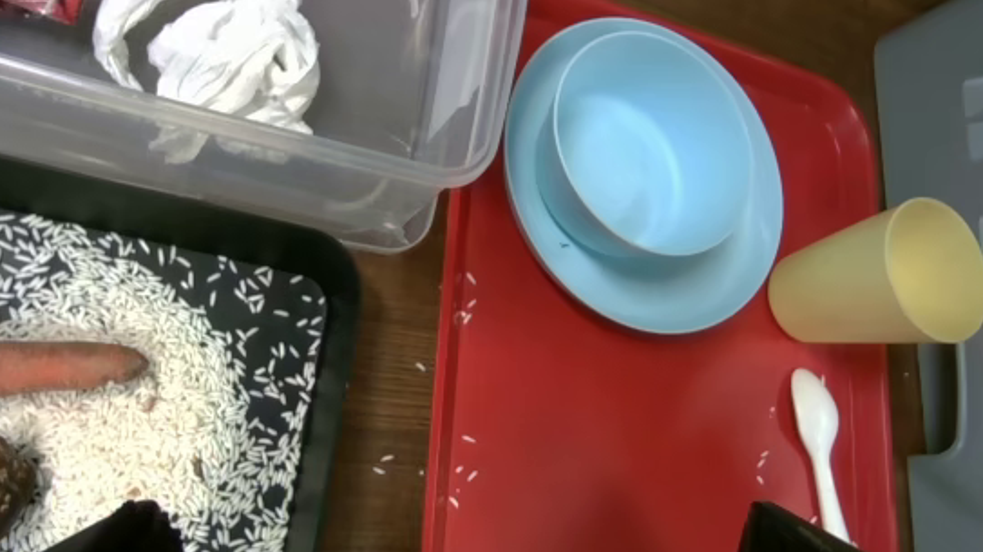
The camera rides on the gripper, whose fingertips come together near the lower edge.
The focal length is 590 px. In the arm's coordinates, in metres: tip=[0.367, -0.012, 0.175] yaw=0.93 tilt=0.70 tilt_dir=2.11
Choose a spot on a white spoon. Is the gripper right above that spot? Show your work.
White spoon: at (817, 415)
Where the gripper would land: (336, 471)
Offset right in the picture ≈ 0.290 m
Offset up in the picture ≈ 0.028 m
Picture right, in the arm's axes = (cos(yaw), sin(yaw)) = (cos(0.93), sin(0.93)) = (0.598, 0.802)
Picture up, in the arm's axes = (-sin(yaw), cos(yaw)) = (-0.802, 0.598)
Move = offset right × picture right + offset up × picture up = 0.290 × (0.598, 0.802) + 0.028 × (-0.802, 0.598) = (0.151, 0.249) m
Target = tip + move = (0.367, -0.012) + (0.151, 0.249) = (0.518, 0.237) m
Length of the move = √(0.151² + 0.249²) = 0.291 m
Lined up (within 0.02 m)? 0.291 ≥ 0.02, so no
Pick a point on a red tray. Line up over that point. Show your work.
Red tray: at (621, 422)
Where the gripper would land: (336, 471)
Offset right in the picture ≈ 0.155 m
Offset up in the picture ≈ 0.022 m
Picture right, in the arm's axes = (cos(yaw), sin(yaw)) = (cos(0.93), sin(0.93)) = (0.598, 0.802)
Picture up, in the arm's axes = (-sin(yaw), cos(yaw)) = (-0.802, 0.598)
Move = offset right × picture right + offset up × picture up = 0.155 × (0.598, 0.802) + 0.022 × (-0.802, 0.598) = (0.075, 0.137) m
Target = tip + move = (0.367, -0.012) + (0.075, 0.137) = (0.442, 0.125) m
Length of the move = √(0.075² + 0.137²) = 0.156 m
Lined up before the move (within 0.02 m)? 0.156 ≥ 0.02, so no
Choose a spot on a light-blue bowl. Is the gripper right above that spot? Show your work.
Light-blue bowl: at (645, 147)
Where the gripper would land: (336, 471)
Offset right in the picture ≈ 0.175 m
Offset up in the picture ≈ 0.185 m
Picture right, in the arm's axes = (cos(yaw), sin(yaw)) = (cos(0.93), sin(0.93)) = (0.598, 0.802)
Picture up, in the arm's axes = (-sin(yaw), cos(yaw)) = (-0.802, 0.598)
Move = offset right × picture right + offset up × picture up = 0.175 × (0.598, 0.802) + 0.185 × (-0.802, 0.598) = (-0.044, 0.251) m
Target = tip + move = (0.367, -0.012) + (-0.044, 0.251) = (0.323, 0.239) m
Length of the move = √((-0.044)² + 0.251²) = 0.255 m
Lined up (within 0.02 m)? 0.255 ≥ 0.02, so no
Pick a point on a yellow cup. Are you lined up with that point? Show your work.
Yellow cup: at (886, 285)
Where the gripper would land: (336, 471)
Offset right in the picture ≈ 0.257 m
Offset up in the picture ≈ 0.089 m
Picture right, in the arm's axes = (cos(yaw), sin(yaw)) = (cos(0.93), sin(0.93)) = (0.598, 0.802)
Picture up, in the arm's axes = (-sin(yaw), cos(yaw)) = (-0.802, 0.598)
Move = offset right × picture right + offset up × picture up = 0.257 × (0.598, 0.802) + 0.089 × (-0.802, 0.598) = (0.082, 0.259) m
Target = tip + move = (0.367, -0.012) + (0.082, 0.259) = (0.449, 0.247) m
Length of the move = √(0.082² + 0.259²) = 0.272 m
Lined up (within 0.02 m)? 0.272 ≥ 0.02, so no
